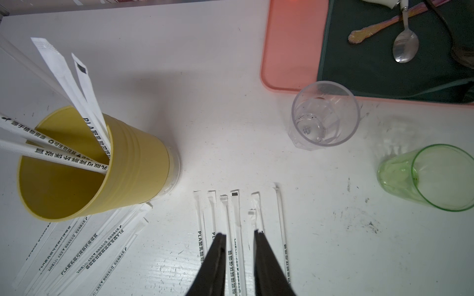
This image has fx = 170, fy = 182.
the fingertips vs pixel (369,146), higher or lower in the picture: Lower.
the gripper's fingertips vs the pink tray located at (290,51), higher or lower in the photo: Lower.
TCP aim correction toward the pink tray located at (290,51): Right 10.1 cm, up 9.8 cm.
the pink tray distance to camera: 33.3 cm.
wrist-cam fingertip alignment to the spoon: Right 29.5 cm, up 10.0 cm.
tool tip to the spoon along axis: 27.5 cm.
